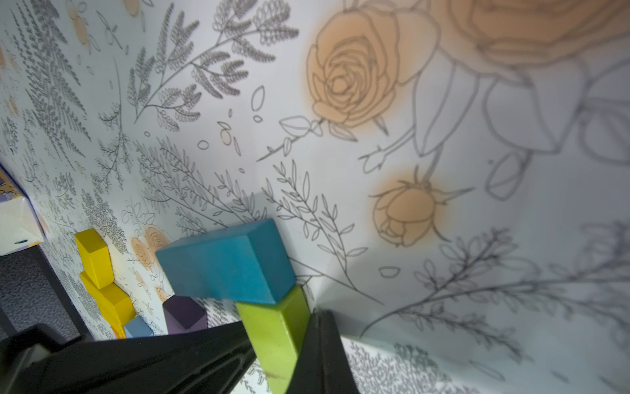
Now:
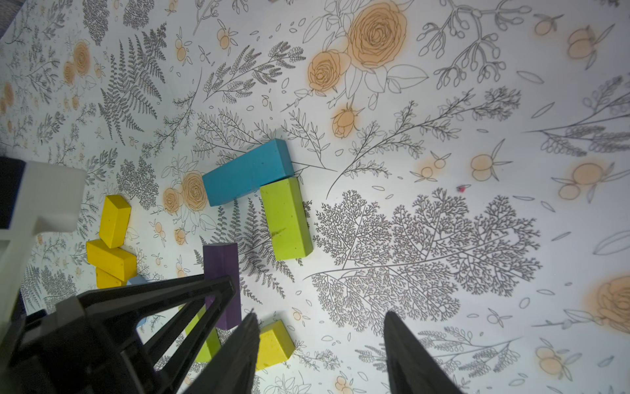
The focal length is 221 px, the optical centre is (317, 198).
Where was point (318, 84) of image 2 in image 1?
[335, 108]
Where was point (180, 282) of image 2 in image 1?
moved
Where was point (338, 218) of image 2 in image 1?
[383, 375]
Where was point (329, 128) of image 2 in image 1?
[365, 217]
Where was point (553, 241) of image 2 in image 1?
out of view
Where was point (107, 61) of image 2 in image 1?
[13, 47]
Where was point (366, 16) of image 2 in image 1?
out of view
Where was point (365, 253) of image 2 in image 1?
out of view
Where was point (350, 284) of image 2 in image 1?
out of view
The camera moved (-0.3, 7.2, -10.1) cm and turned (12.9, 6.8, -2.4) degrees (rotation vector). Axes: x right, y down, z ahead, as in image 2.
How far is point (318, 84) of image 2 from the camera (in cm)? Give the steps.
Match in image 1: (335, 108)
Lens distortion: small, but non-square pixels can throw off triangulation
Estimated depth ≈ 16.9 cm
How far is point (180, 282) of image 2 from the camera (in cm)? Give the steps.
Match in image 1: it moved, so can't triangulate
Estimated depth ≈ 14.5 cm
